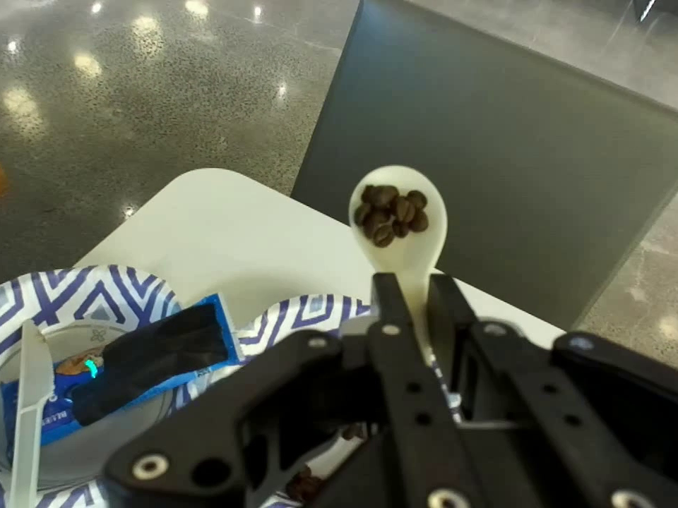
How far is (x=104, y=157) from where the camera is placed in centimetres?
144.9

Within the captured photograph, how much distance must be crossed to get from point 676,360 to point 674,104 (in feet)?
5.12

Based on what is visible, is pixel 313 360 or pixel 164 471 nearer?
pixel 164 471

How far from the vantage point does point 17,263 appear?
118.2 cm

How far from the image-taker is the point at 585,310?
0.64m

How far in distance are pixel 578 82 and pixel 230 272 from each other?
0.41m

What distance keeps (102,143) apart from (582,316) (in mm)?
1353

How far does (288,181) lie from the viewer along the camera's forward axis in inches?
60.84

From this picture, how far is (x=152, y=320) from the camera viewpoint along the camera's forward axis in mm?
322

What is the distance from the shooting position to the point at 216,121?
165.3 cm

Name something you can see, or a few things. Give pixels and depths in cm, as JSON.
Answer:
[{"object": "spoon", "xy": [411, 263], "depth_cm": 16.9}, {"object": "white utensil", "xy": [30, 408], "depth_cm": 26.3}, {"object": "wrapper", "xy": [157, 360], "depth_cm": 27.9}, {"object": "table", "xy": [227, 232], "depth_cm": 40.5}]

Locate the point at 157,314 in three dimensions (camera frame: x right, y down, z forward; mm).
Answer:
(-114, 38, 319)

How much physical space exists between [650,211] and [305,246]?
1.271 feet

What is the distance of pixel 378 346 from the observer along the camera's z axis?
0.396 ft

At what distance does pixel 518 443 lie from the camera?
0.09 meters

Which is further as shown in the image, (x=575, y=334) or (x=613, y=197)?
(x=613, y=197)

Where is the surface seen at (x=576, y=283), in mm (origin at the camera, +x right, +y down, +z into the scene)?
(281, 35, 628)

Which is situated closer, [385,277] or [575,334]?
[575,334]
